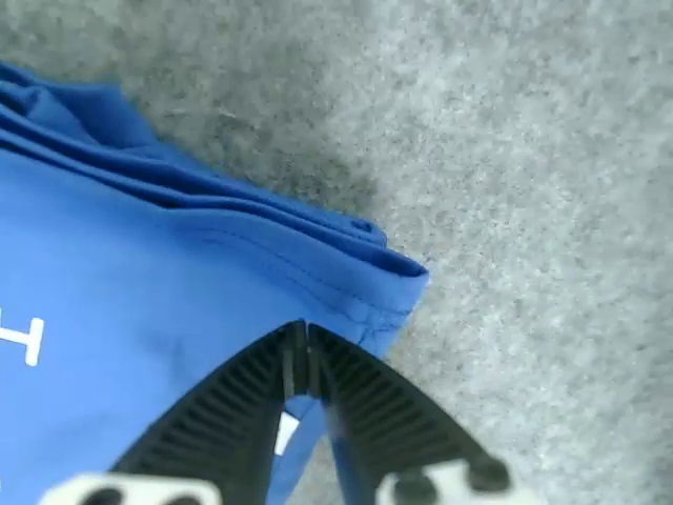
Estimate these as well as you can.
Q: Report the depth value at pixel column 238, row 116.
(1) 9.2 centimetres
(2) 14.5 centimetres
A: (2)
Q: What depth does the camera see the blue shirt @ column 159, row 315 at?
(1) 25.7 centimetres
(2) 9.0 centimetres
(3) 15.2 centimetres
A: (3)
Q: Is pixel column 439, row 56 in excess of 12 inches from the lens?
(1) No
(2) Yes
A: (1)
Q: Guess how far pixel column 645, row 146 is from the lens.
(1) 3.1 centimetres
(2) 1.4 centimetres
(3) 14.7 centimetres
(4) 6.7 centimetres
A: (3)
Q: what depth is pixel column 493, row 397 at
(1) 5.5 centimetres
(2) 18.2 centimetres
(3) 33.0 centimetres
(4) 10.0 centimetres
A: (2)
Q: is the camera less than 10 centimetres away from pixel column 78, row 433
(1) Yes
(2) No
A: (2)
